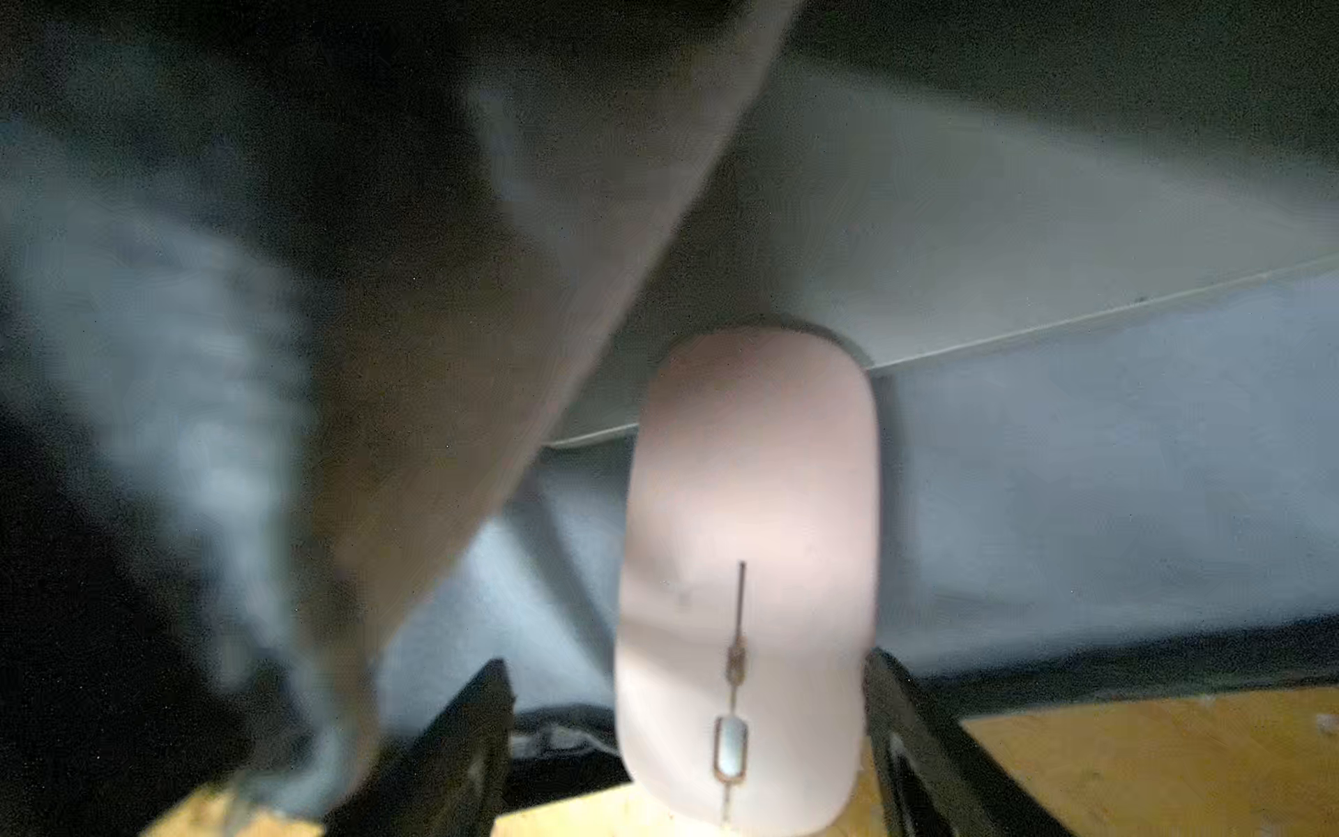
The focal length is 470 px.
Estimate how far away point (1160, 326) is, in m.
0.123
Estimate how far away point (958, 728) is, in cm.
7.4
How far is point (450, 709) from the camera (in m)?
0.081
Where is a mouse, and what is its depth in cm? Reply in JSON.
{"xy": [750, 542], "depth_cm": 10.6}
